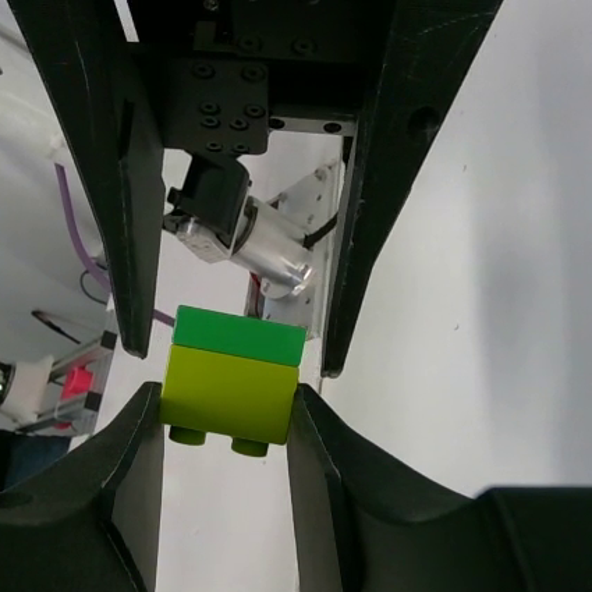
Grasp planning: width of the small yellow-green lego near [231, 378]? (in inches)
1.2 inches wide.
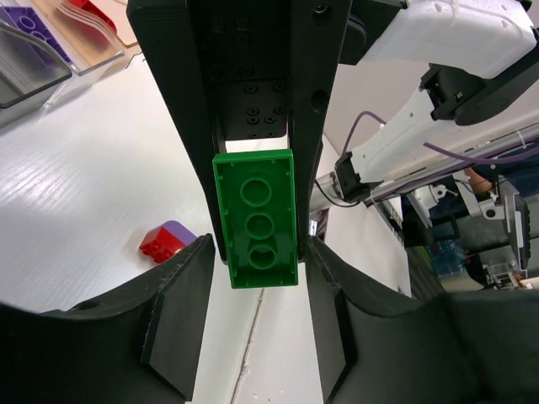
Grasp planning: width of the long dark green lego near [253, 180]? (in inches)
1.3 inches wide.
